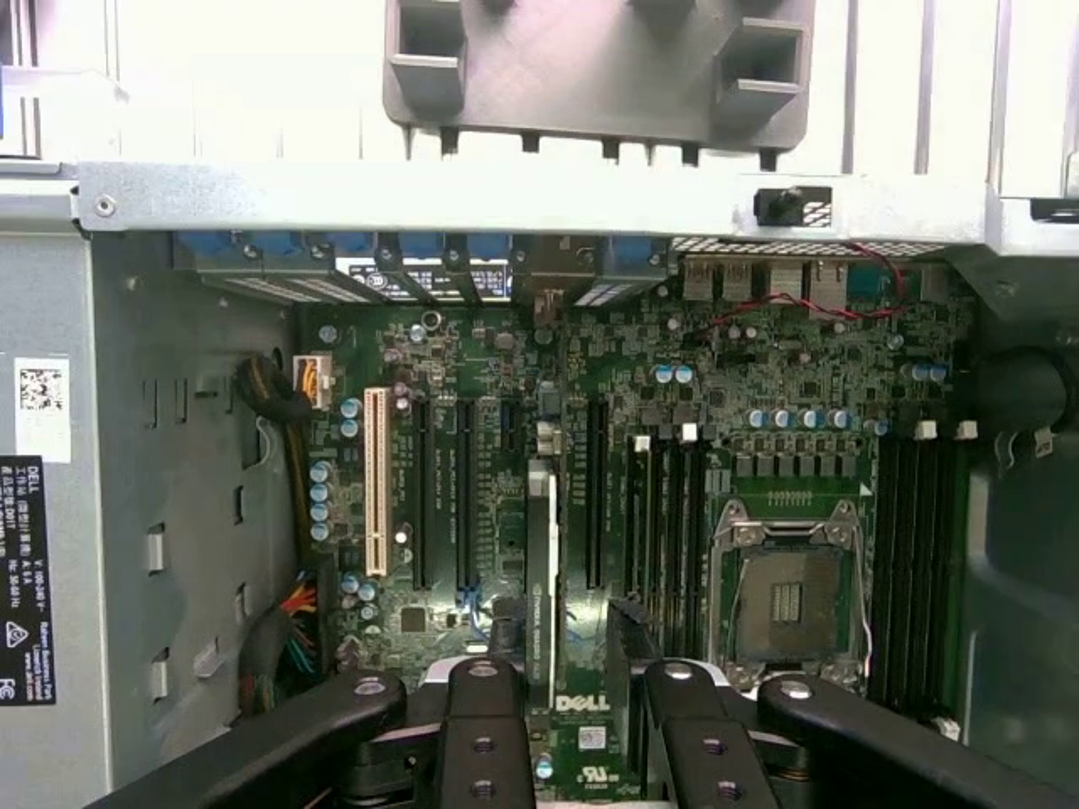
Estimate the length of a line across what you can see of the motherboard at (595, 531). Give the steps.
Physical span ~ 27.4 cm
Endpoints: (311, 553), (876, 510)
Span in the image = sqrt((876 - 311)**2 + (553 - 510)**2) = 567 px
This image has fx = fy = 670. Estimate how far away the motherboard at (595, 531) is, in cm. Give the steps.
Depth = focal length * physical span / span in the image = 670 * 27.4 / 567 = 32.4 cm
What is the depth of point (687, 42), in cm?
32.1
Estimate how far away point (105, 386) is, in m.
0.17
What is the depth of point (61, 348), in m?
0.16
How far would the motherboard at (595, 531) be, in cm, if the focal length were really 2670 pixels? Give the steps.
Depth = focal length * physical span / span in the image = 2670 * 27.4 / 567 = 129.0 cm
